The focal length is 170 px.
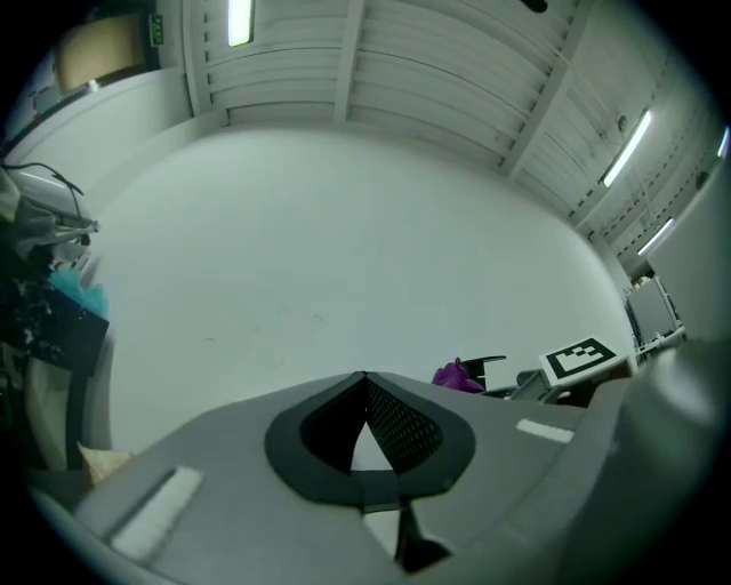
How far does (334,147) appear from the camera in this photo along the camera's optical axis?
80.2cm

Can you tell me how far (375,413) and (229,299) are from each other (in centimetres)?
36.2

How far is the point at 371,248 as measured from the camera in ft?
1.431

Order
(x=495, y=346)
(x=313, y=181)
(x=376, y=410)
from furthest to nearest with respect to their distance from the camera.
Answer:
(x=313, y=181)
(x=495, y=346)
(x=376, y=410)

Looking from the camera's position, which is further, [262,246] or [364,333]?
[262,246]

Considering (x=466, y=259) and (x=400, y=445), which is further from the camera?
(x=466, y=259)

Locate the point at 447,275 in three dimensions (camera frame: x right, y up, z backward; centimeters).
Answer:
(21.6, 3.8, -43.6)

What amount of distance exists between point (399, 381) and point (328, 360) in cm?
21.8

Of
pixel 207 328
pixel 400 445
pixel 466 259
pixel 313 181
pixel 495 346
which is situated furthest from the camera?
pixel 313 181

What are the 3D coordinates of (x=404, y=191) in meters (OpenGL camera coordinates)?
(0.157, 0.404, -0.638)

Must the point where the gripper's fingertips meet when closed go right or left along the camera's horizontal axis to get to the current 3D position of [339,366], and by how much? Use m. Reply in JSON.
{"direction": "left", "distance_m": 0.054}

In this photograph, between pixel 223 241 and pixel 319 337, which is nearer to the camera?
pixel 319 337

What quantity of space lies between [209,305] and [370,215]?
486 millimetres

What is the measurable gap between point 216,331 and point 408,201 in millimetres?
694

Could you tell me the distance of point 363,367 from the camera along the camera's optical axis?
0.953ft

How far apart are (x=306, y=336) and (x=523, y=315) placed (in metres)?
0.607

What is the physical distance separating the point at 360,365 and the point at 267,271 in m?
0.278

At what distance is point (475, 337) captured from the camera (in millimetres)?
356

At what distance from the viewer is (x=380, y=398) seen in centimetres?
8.8

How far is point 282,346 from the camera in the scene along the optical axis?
28.2 cm

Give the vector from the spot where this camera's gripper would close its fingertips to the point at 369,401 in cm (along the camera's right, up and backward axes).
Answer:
(-0.6, -1.8, 1.1)

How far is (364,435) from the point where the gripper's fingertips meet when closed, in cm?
22.2

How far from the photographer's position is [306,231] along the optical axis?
0.429m

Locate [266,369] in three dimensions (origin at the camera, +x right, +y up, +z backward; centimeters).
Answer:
(-17.1, -13.7, -25.7)

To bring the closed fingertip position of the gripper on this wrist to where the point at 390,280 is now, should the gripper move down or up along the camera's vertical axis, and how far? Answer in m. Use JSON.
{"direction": "up", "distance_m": 0.076}

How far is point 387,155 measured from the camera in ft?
2.816

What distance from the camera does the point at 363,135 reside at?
3.478ft
